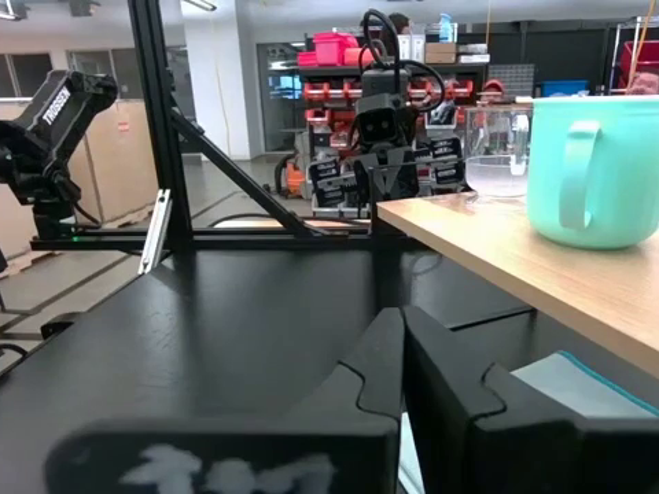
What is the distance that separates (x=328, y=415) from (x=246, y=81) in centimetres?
496.9

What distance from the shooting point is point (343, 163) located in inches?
22.38

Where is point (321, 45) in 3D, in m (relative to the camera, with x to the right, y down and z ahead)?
(-0.039, -1.087, 2.401)

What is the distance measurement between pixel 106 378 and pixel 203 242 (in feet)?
1.267

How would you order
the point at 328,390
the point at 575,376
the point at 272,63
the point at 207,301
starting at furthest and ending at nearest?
1. the point at 272,63
2. the point at 207,301
3. the point at 575,376
4. the point at 328,390

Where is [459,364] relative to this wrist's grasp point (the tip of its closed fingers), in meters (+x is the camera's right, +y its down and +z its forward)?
(0.004, 0.000, -0.038)

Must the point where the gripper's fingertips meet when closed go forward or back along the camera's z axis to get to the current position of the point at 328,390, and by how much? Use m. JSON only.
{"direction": "back", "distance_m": 0.044}

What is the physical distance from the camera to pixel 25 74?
3.941 metres

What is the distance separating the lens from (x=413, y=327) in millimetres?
88

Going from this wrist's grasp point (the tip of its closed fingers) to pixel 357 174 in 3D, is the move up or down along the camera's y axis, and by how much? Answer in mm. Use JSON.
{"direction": "up", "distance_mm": 105}

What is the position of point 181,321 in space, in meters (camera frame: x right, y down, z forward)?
(-0.174, 0.088, 0.534)

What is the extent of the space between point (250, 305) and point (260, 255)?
7.33 inches

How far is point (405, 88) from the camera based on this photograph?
57.0cm

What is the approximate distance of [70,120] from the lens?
2.559 ft

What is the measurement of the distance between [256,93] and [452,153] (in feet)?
14.832

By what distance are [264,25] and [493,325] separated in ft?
15.401

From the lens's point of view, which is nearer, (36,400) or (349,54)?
(36,400)

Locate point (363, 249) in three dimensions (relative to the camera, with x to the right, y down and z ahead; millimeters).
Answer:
(57, 4, 748)

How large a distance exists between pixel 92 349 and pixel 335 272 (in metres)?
0.321

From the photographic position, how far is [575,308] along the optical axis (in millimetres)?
202

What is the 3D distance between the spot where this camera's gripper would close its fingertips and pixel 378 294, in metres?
0.478

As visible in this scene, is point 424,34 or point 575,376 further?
point 424,34

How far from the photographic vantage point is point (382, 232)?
0.743 meters

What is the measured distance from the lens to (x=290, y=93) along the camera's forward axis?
462.2 cm

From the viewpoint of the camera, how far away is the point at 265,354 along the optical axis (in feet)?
1.500

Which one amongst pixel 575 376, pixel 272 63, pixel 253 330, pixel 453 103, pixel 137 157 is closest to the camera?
pixel 575 376

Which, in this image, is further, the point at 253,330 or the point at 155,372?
the point at 253,330
